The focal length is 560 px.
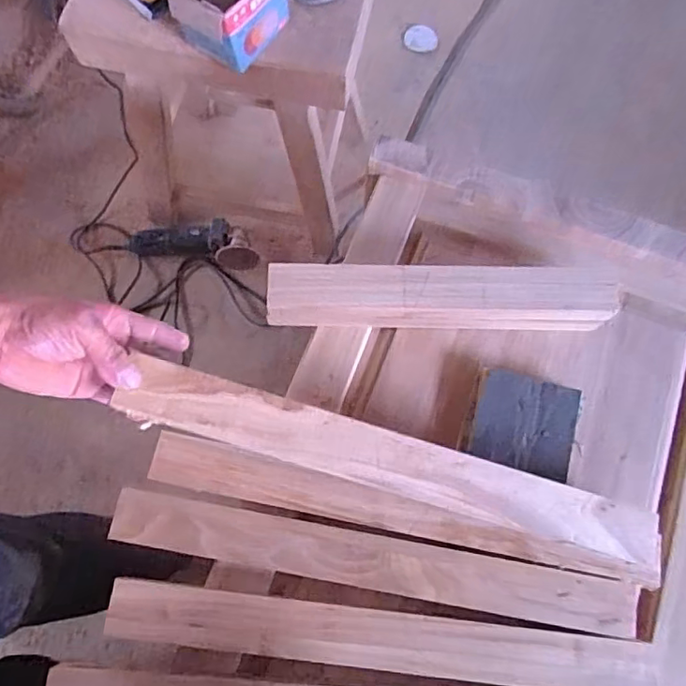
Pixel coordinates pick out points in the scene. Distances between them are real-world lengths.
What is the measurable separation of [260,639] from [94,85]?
1444 mm

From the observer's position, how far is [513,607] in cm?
49.8

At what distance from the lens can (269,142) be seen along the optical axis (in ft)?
4.756

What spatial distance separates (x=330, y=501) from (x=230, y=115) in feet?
3.893

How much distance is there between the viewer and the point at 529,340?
601mm

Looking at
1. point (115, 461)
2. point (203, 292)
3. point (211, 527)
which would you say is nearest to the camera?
point (211, 527)

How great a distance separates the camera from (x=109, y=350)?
16.84 inches

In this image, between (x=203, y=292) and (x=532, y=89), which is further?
(x=532, y=89)

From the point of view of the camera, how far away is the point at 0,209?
1.272 metres

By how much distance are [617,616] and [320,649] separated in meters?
0.267

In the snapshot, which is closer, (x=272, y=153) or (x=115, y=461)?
(x=115, y=461)

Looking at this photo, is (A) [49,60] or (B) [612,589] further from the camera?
(A) [49,60]

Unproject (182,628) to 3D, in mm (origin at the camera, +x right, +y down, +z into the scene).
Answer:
(-141, 250, 487)

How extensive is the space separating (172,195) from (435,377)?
0.895 metres

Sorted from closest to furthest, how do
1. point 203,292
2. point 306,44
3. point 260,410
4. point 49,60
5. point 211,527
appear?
point 260,410, point 211,527, point 306,44, point 203,292, point 49,60

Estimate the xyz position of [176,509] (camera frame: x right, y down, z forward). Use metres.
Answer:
(-0.155, 0.155, 0.517)

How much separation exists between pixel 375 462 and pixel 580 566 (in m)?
0.221

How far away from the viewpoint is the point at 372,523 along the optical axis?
1.697 feet

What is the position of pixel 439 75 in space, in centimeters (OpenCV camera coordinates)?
(26.7, -74.3, 154.4)

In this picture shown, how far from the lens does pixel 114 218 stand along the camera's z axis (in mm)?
1277

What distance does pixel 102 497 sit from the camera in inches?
42.11

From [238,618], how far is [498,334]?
0.381 metres

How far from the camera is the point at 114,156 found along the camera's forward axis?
1.240m
